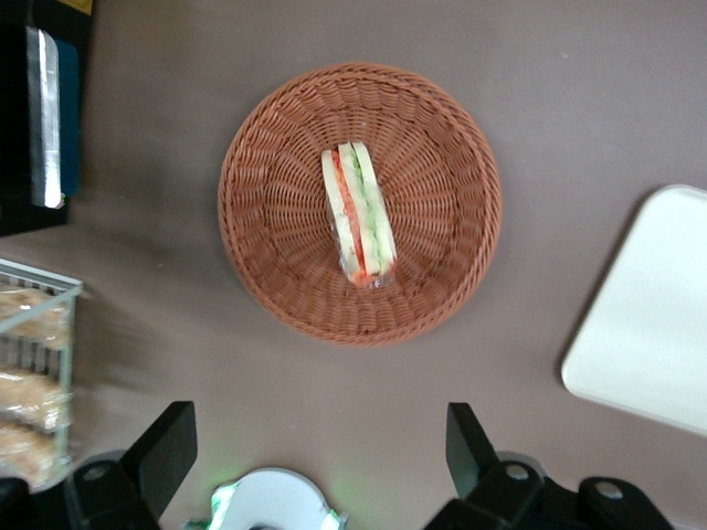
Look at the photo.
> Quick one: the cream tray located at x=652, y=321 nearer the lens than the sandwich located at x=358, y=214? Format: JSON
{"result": false}
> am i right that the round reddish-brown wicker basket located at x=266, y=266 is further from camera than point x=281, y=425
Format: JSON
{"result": false}
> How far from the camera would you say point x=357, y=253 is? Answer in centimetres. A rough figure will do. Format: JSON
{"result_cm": 39}
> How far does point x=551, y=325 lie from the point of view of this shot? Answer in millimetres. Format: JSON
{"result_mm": 516}
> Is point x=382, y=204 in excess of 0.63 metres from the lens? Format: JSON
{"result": false}
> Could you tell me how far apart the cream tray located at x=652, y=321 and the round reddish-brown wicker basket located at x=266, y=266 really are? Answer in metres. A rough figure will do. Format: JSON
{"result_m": 0.46}
